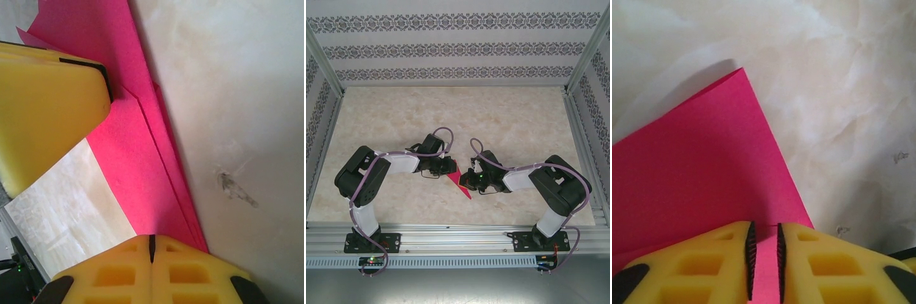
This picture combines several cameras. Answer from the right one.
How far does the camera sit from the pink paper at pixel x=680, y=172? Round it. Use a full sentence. The pink paper at pixel x=680, y=172 has a depth from the camera of 7 centimetres.
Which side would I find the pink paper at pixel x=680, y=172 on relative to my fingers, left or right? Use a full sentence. To bring the tool in line with the pink paper at pixel x=680, y=172, nudge it left.
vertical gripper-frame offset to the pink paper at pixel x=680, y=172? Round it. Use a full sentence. Aligning the fingers with the pink paper at pixel x=680, y=172, as seen in the wrist camera, takes a vertical move of 3 centimetres up.
